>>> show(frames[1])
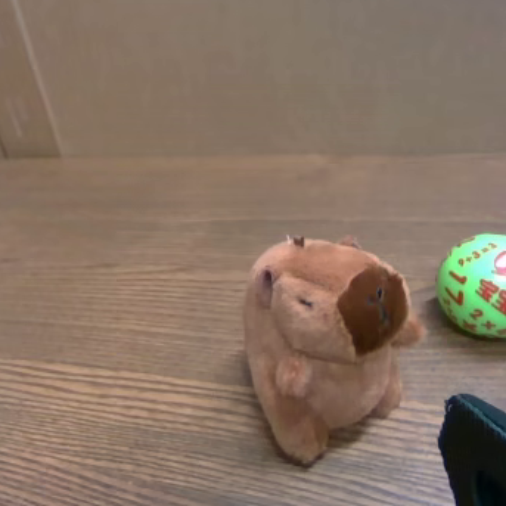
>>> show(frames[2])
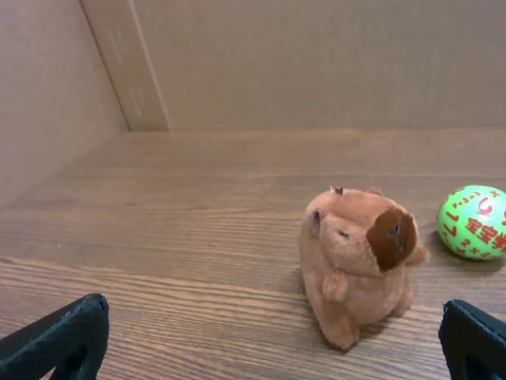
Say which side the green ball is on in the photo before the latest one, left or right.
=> Right
